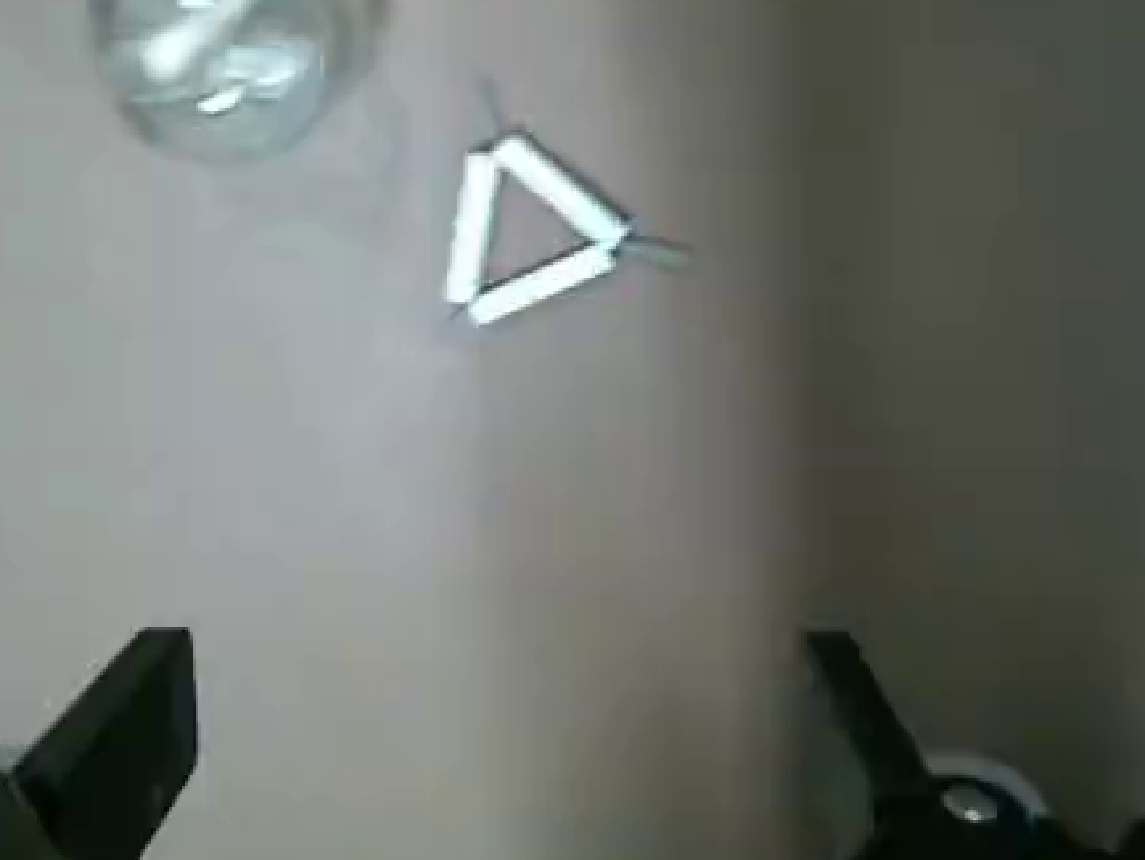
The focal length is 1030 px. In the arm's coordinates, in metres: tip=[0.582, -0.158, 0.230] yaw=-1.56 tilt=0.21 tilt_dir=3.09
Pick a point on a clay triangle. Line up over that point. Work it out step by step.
Clay triangle: at (524, 234)
Where the gripper would land: (553, 240)
Gap right in the picture ≈ -0.011 m
Gap up in the picture ≈ 0.002 m
Picture right, in the arm's axes = (cos(yaw), sin(yaw)) = (cos(-1.56), sin(-1.56)) = (0.011, -1.000)
Picture up, in the arm's axes = (-sin(yaw), cos(yaw)) = (1.000, 0.011)
Move = gap right × picture right + gap up × picture up = -0.011 × (0.011, -1.000) + 0.002 × (1.000, 0.011) = (0.002, 0.011) m
Target = tip + move = (0.582, -0.158) + (0.002, 0.011) = (0.584, -0.147) m
Length of the move = √(0.002² + 0.011²) = 0.011 m
Lined up to begin with (within 0.02 m)? 0.011 < 0.02, so yes
